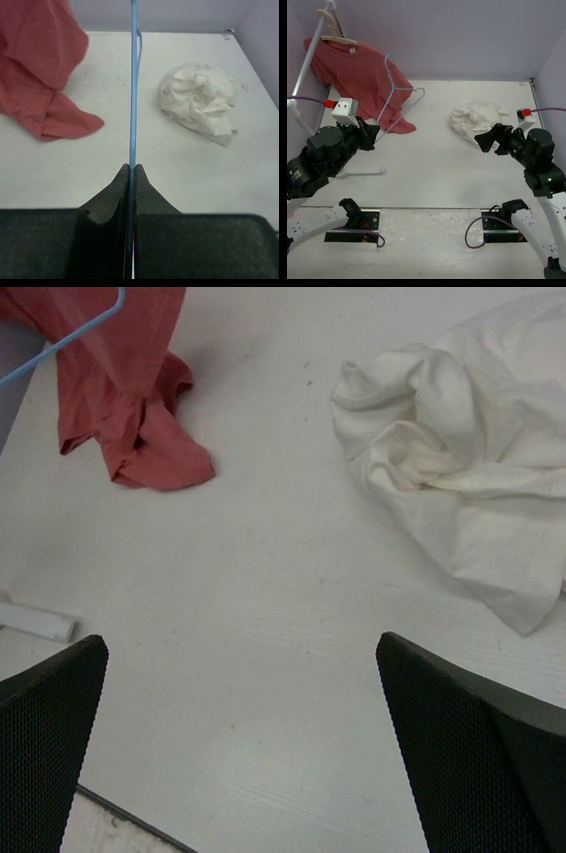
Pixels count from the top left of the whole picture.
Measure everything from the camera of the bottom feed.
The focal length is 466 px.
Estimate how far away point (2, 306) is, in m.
0.76
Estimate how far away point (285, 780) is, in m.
0.40
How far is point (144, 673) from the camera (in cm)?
50.9
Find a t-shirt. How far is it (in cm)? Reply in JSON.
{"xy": [484, 500], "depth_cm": 35.1}
